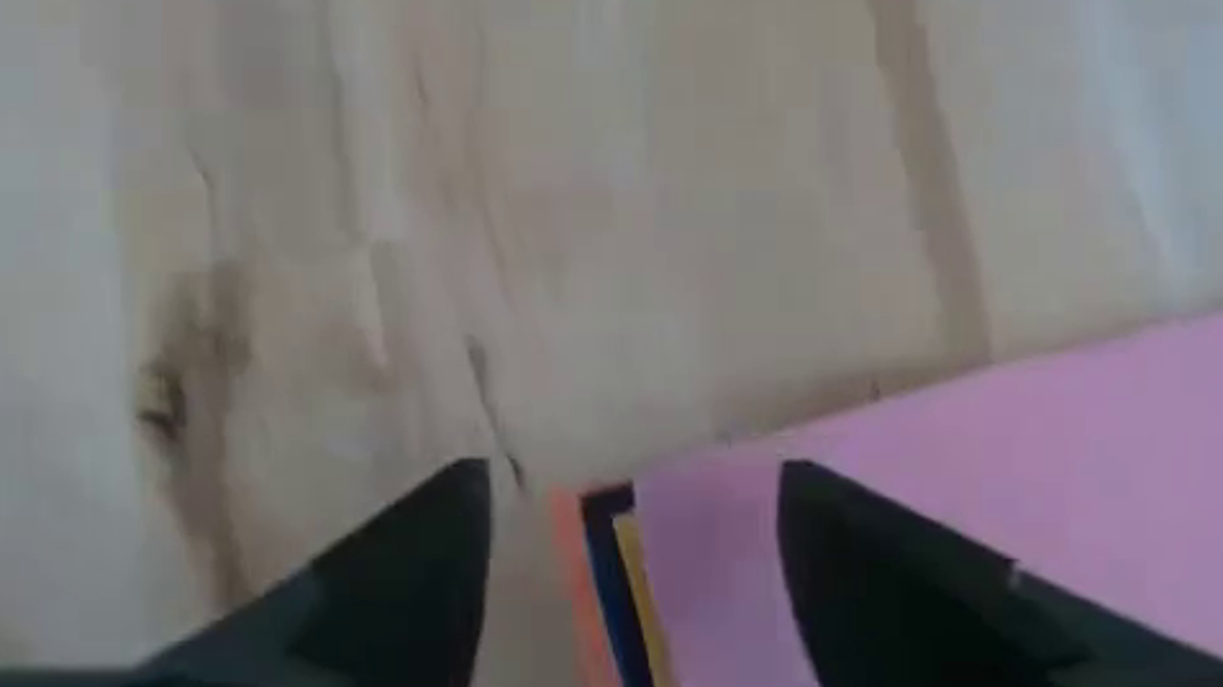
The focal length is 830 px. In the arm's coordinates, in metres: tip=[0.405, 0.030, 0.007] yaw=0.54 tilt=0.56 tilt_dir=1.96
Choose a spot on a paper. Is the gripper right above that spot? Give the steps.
Paper: pixel (1162, 462)
Spot straight below the gripper: (625, 511)
Gap right in the picture ≈ 0.095 m
Gap up in the picture ≈ 0.009 m
Picture right, in the arm's axes = (cos(yaw), sin(yaw)) = (cos(0.54), sin(0.54)) = (0.858, 0.514)
Picture up, in the arm's axes = (-sin(yaw), cos(yaw)) = (-0.514, 0.858)
Move = gap right × picture right + gap up × picture up = 0.095 × (0.858, 0.514) + 0.009 × (-0.514, 0.858) = (0.077, 0.057) m
Target = tip + move = (0.405, 0.030) + (0.077, 0.057) = (0.482, 0.087) m
Length of the move = √(0.077² + 0.057²) = 0.096 m
Lined up (within 0.02 m)? 0.096 ≥ 0.02, so no
